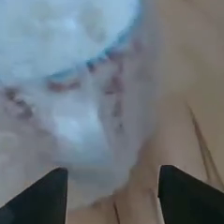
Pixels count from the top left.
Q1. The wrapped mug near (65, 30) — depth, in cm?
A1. About 13.7 centimetres from the camera.

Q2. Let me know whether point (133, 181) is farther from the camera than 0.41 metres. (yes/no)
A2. no

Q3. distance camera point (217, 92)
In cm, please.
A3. I'd say 22.7 centimetres.

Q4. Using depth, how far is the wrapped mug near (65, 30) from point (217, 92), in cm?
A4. Looks like 13.3 centimetres.

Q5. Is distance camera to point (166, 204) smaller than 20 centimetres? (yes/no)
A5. yes

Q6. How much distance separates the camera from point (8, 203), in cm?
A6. Close to 7.1 centimetres.

